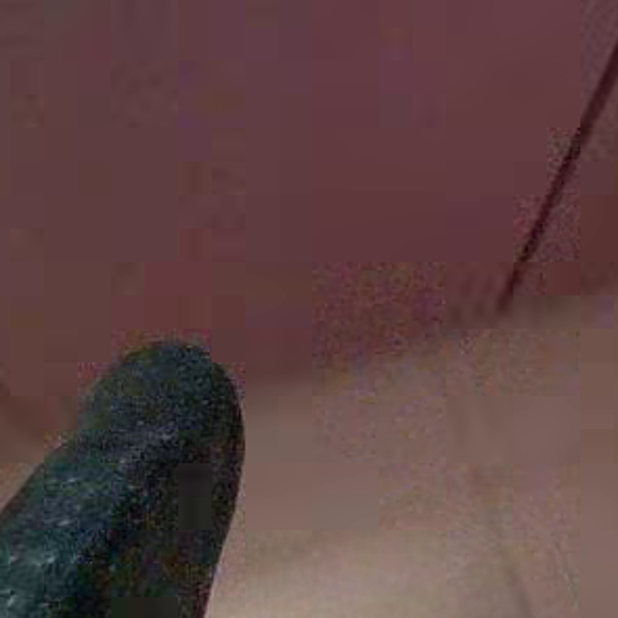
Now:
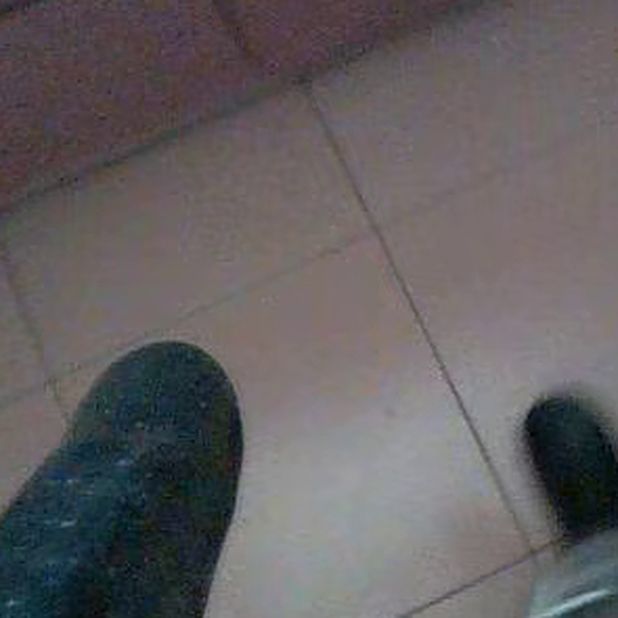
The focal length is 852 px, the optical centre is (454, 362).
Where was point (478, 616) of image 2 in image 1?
out of view
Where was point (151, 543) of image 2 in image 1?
on the gripper
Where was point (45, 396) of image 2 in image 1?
out of view
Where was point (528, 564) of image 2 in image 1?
out of view
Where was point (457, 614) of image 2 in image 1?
out of view
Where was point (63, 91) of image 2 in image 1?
out of view
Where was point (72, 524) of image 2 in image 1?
on the gripper
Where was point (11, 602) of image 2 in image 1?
on the gripper
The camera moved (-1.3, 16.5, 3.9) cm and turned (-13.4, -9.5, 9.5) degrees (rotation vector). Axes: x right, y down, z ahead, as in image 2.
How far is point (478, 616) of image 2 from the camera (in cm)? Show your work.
Match in image 1: out of view, so can't triangulate
Estimated depth ~ 64.9 cm
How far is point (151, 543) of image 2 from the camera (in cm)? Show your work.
Match in image 1: it moves with the camera, so can't triangulate
Estimated depth ~ 7.1 cm
